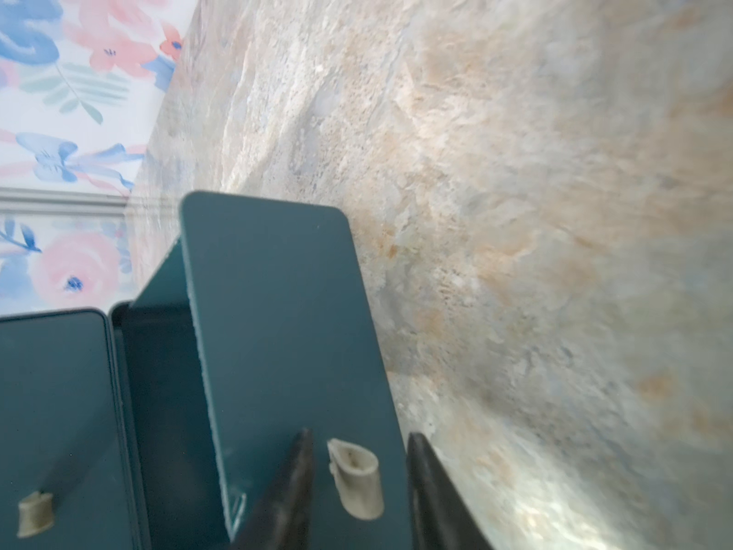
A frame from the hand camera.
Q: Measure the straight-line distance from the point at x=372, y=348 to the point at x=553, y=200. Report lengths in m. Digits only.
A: 0.082
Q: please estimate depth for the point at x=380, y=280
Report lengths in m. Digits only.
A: 0.132
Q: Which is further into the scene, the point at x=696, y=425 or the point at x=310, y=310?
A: point at x=310, y=310
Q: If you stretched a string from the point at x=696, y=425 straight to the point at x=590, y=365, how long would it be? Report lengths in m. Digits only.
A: 0.021
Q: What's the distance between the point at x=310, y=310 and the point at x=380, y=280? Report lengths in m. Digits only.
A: 0.034
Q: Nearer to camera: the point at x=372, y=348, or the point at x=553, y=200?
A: point at x=553, y=200
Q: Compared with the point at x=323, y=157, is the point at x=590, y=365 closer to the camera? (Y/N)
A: Y.
